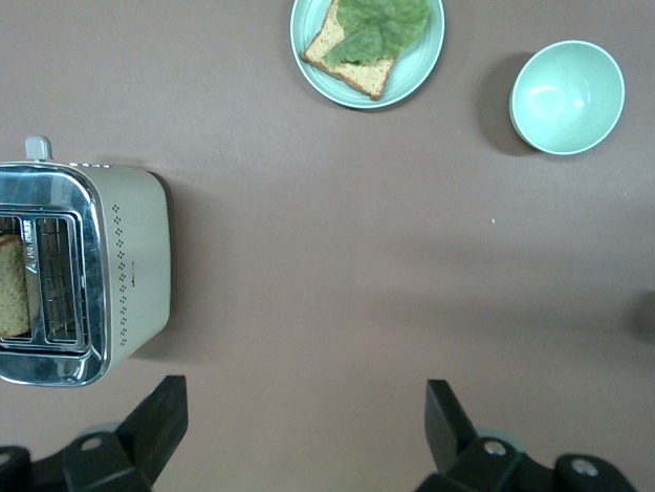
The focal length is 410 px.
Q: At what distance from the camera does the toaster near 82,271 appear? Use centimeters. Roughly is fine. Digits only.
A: 44
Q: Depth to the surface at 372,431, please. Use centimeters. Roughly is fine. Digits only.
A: 63
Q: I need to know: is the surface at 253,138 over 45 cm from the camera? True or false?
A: True
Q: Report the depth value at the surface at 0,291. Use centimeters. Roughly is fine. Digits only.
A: 43
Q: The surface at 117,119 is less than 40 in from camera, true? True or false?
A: True
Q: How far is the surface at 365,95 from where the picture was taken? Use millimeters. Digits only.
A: 550
